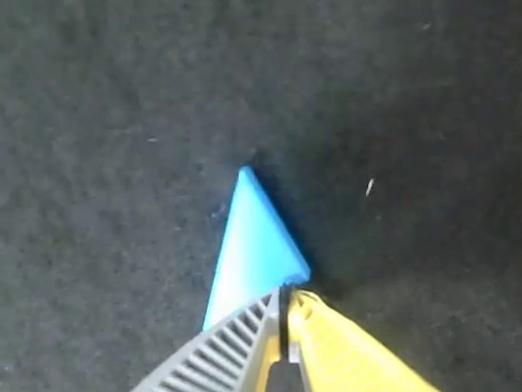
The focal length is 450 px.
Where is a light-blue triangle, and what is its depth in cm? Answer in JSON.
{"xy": [254, 245], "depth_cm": 11.8}
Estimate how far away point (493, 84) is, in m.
0.108
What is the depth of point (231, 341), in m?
0.103
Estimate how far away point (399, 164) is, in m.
0.116
